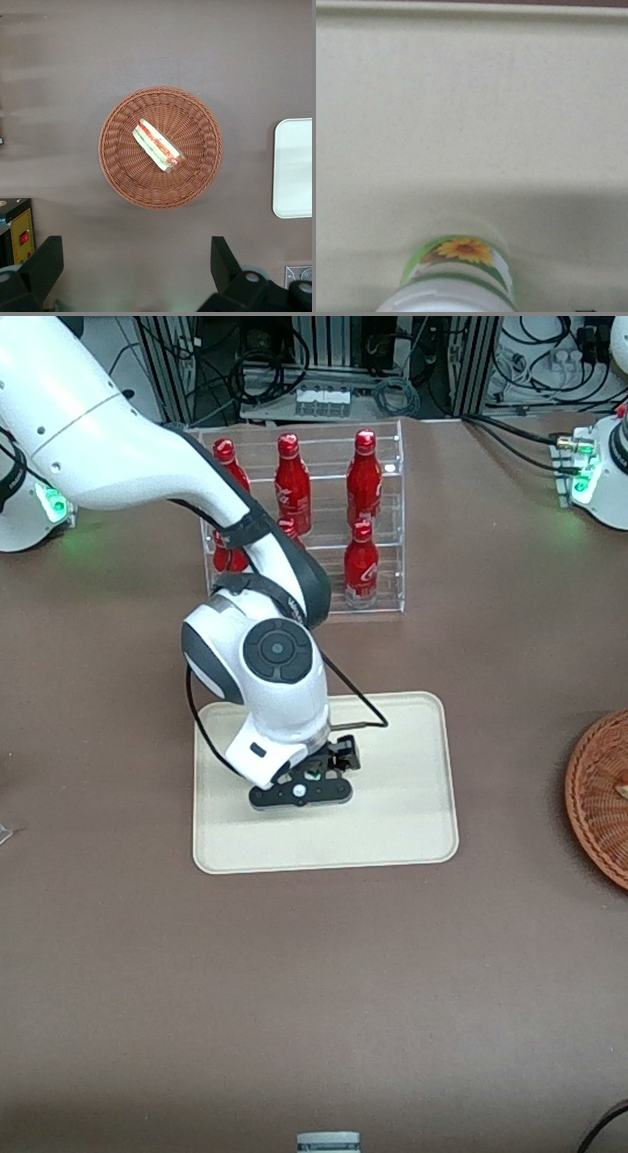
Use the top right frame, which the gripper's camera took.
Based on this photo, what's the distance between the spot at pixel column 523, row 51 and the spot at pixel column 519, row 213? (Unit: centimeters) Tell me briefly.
I'd say 7.3 centimeters.
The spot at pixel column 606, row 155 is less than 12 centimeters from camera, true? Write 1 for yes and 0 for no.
0
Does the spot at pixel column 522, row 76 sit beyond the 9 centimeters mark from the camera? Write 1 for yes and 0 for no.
1
